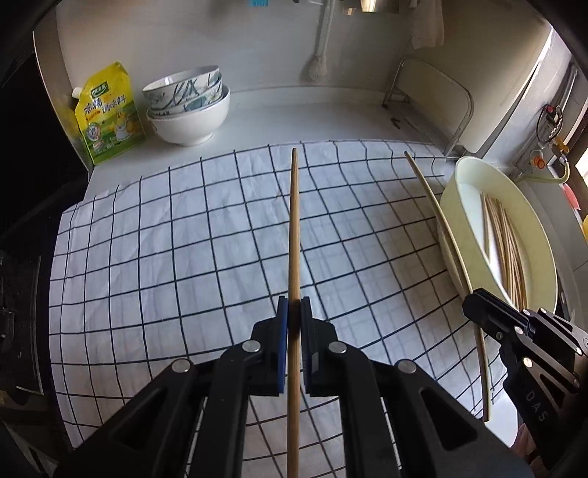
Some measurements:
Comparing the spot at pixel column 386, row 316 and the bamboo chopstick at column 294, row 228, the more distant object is the spot at pixel column 386, row 316.
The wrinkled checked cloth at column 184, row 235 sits 9.4 inches from the camera.
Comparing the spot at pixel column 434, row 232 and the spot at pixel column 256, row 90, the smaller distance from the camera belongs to the spot at pixel column 434, row 232.
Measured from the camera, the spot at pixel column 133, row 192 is 9.8 inches away.
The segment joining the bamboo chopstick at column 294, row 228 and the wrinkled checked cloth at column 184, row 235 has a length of 6.2 inches.
